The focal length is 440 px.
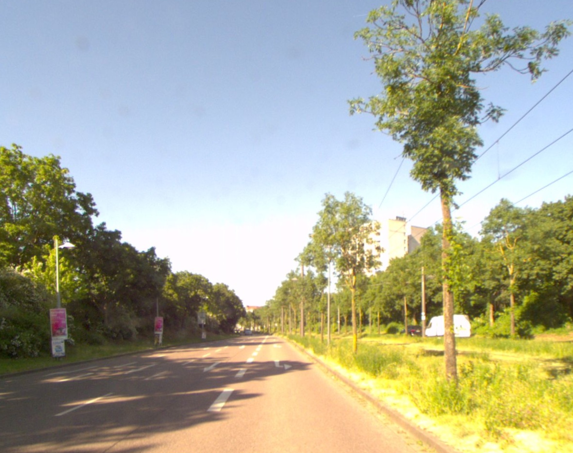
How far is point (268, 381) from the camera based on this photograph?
42.4 ft

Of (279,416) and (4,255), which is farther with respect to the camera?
(4,255)

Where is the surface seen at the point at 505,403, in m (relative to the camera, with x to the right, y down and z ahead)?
(3.45, 2.77, 6.61)

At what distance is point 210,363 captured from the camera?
785 inches

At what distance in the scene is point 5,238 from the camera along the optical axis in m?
30.4

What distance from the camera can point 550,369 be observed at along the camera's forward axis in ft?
44.6

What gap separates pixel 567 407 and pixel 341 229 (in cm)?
950

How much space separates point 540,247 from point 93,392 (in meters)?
24.5

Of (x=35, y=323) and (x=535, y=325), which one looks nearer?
(x=35, y=323)

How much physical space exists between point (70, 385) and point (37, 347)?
11.2 m

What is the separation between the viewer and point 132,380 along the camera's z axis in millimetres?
14341

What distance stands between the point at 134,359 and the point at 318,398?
18.4 meters

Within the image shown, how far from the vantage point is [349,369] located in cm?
1256

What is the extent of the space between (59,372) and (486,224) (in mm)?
26177

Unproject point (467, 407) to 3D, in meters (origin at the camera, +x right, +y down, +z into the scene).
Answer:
(2.61, 2.57, 6.01)

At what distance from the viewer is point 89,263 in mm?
39451

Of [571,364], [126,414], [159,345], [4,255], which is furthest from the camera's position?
[159,345]

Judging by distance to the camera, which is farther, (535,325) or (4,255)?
(535,325)

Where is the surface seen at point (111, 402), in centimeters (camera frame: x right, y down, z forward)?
(-423, 416, 975)

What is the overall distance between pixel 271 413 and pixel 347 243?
7.77 metres

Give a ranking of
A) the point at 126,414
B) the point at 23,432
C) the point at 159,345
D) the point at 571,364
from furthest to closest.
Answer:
the point at 159,345 > the point at 571,364 > the point at 126,414 > the point at 23,432

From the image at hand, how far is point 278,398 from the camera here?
32.4 ft

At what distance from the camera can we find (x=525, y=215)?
2735 cm
